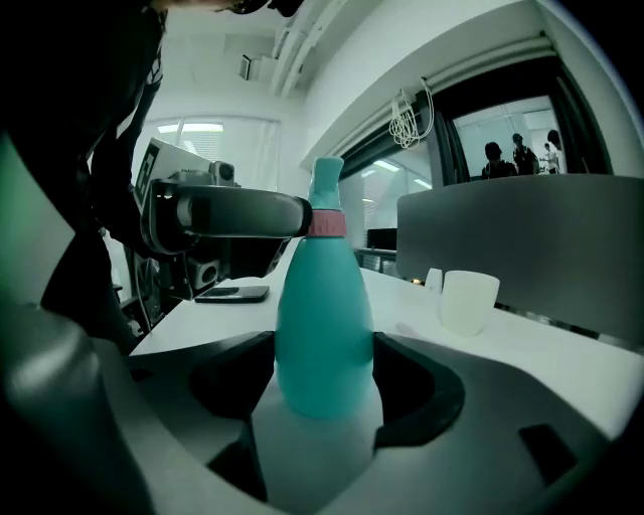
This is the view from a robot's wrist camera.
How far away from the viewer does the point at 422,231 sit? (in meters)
Approximately 0.348 metres.
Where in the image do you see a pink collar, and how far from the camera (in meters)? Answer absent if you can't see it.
325,223, 0.081 metres
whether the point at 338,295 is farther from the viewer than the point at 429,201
Nope.
